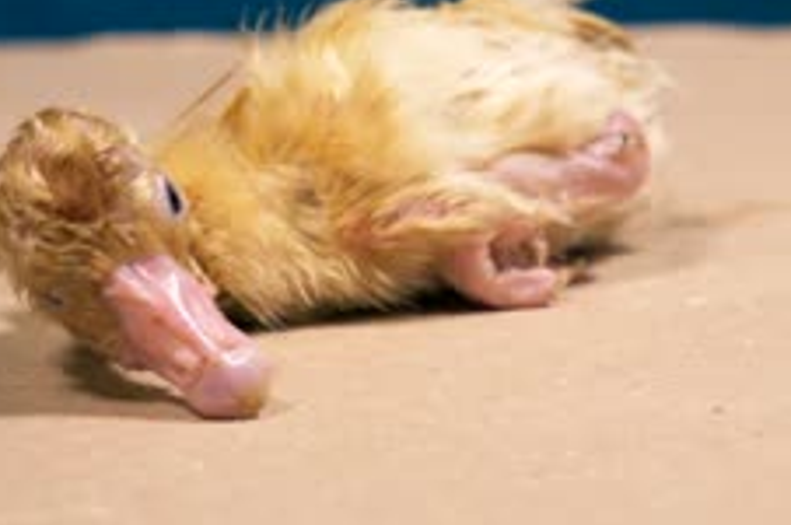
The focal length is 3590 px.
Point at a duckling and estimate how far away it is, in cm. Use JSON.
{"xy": [337, 180], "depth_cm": 47.7}
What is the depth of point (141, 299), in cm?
44.0
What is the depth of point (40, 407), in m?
0.448
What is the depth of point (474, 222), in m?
0.476
